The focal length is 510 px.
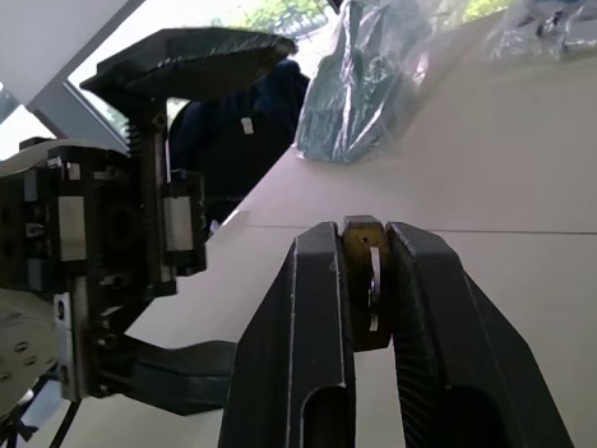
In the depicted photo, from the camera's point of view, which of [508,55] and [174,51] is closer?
[174,51]

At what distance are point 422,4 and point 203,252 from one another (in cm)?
47.7

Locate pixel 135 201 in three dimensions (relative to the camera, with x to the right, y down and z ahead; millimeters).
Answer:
(-54, -8, 171)

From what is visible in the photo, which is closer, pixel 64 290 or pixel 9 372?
pixel 64 290

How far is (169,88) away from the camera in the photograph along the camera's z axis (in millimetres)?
159

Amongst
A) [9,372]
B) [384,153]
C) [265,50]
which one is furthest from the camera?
[384,153]

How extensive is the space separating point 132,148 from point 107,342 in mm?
63

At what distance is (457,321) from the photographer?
0.067 m

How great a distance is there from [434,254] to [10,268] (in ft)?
0.448

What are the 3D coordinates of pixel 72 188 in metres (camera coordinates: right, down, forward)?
(-0.067, -0.011, 0.152)

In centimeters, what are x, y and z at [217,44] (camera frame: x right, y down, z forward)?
(-2.3, -5.2, 14.4)

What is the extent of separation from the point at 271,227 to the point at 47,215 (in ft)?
1.568

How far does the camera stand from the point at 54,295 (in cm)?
15.4

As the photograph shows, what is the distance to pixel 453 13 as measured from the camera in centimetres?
52.0

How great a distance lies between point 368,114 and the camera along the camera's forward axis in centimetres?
54.1

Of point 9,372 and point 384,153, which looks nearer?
point 9,372

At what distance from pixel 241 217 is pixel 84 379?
559 millimetres

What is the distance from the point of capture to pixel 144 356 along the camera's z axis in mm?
165

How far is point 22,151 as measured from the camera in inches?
6.84

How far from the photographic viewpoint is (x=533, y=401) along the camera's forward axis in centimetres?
5.9

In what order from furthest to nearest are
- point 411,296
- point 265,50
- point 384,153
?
point 384,153 → point 265,50 → point 411,296

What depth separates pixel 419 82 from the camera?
54.8cm

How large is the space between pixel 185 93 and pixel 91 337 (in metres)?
0.081
